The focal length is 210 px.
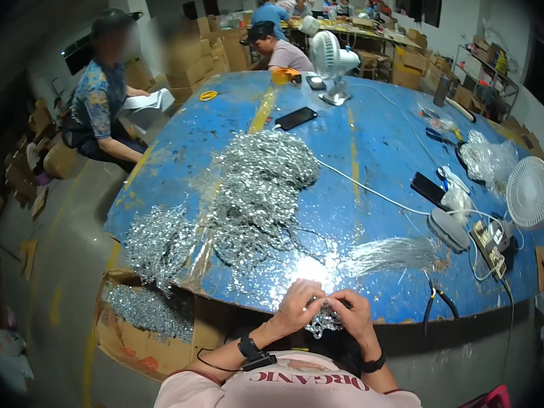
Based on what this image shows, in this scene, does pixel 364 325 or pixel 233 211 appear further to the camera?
pixel 233 211

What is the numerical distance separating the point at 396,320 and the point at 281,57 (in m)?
1.51

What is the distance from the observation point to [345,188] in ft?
1.88

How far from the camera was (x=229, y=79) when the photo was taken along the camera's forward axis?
1091 mm

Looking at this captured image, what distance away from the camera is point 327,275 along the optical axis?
446 mm

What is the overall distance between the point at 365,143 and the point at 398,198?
0.25 m

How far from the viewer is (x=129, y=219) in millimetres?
576

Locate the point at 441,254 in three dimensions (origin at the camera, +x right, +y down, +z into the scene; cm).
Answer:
(46.7, 14.0, 42.3)

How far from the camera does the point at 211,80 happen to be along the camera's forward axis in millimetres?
1148

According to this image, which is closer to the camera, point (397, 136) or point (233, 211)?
point (233, 211)

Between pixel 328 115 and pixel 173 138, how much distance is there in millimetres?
652

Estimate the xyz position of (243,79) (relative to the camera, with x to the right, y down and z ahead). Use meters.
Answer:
(-0.167, -0.738, 1.073)

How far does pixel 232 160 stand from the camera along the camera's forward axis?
1.762 feet

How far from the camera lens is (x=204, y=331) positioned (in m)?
0.76

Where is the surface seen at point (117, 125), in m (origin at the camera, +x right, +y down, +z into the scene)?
(-0.936, -0.471, 0.944)

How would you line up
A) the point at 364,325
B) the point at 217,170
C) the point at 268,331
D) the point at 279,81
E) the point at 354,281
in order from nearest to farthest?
the point at 364,325 < the point at 268,331 < the point at 354,281 < the point at 217,170 < the point at 279,81

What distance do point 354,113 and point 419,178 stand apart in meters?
0.39

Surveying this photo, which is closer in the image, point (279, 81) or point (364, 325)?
point (364, 325)

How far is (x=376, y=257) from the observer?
44.4cm

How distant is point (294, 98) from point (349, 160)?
43.5 cm

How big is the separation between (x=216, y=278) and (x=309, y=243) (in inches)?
9.28

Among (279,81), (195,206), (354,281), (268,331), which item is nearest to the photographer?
(268,331)

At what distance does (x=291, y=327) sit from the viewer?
1.108 feet
